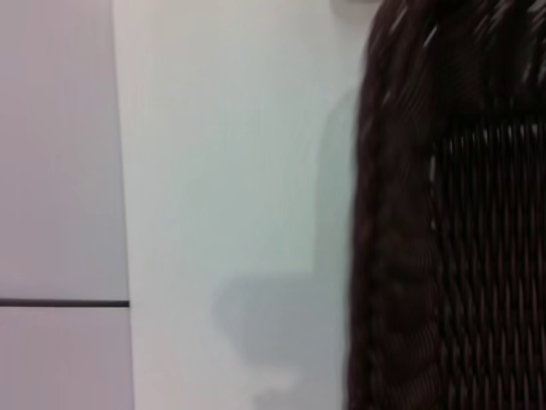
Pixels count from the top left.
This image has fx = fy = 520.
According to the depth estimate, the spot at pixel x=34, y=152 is 316 millimetres from the camera.
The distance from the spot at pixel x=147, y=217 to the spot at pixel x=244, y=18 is 142 millimetres.
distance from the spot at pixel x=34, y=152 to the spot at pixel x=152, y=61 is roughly 92 millimetres
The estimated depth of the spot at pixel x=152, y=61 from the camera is 335 millimetres.
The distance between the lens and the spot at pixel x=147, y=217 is 336 millimetres.
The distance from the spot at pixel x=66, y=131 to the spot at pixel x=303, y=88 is 151 millimetres.
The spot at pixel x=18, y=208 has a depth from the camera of 317 millimetres.
